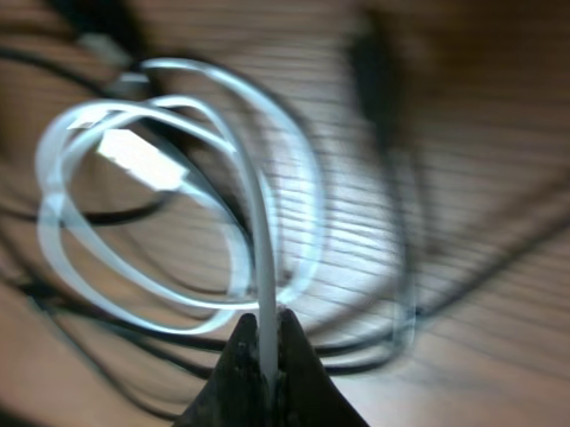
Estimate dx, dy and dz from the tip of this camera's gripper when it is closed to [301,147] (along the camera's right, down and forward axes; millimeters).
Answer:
(12, -56, 30)

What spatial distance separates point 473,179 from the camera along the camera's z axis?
11.3cm

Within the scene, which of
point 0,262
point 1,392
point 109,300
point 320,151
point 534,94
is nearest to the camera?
point 534,94

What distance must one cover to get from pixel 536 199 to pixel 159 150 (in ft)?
0.40

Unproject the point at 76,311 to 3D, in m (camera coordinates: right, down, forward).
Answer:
(-0.120, 0.057, 0.214)

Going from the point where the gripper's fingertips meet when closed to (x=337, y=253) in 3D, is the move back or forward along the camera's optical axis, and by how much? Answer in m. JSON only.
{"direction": "forward", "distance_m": 0.045}

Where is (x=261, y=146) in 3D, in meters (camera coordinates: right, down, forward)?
(-0.008, -0.022, 0.129)

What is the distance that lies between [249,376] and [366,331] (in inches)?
3.67

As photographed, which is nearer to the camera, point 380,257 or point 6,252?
point 380,257

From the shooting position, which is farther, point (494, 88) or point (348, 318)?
point (348, 318)

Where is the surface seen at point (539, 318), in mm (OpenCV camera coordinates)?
(80, 33, 127)

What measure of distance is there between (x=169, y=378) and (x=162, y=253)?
90mm

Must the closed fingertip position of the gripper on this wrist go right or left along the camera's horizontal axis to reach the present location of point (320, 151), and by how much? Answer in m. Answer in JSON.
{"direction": "right", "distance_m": 0.018}

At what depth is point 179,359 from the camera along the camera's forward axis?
0.663 feet

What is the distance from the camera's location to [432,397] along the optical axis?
0.515 ft

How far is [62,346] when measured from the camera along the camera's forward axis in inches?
9.45

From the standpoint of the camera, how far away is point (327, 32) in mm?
107

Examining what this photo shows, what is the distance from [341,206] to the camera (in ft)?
0.43

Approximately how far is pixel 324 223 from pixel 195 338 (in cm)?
9.9

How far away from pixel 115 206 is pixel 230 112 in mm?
75

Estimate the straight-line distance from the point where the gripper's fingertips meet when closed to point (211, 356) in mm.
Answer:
108

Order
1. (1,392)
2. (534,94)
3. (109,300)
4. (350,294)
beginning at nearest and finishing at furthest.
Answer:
(534,94) → (350,294) → (109,300) → (1,392)

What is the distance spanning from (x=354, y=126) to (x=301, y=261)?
0.06 meters

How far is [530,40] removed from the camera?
0.310 ft

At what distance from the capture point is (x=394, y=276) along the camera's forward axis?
0.14 meters

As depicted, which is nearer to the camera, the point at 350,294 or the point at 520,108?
the point at 520,108

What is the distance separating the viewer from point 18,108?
156 millimetres
